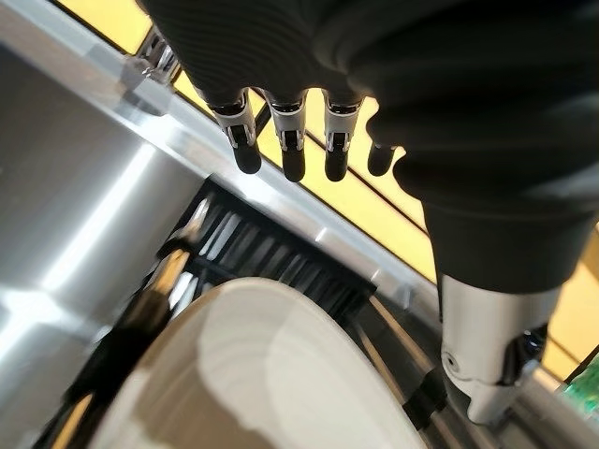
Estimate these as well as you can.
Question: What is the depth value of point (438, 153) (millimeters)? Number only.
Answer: 63

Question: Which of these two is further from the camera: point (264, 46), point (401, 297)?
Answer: point (401, 297)

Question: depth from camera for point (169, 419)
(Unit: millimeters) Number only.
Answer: 146

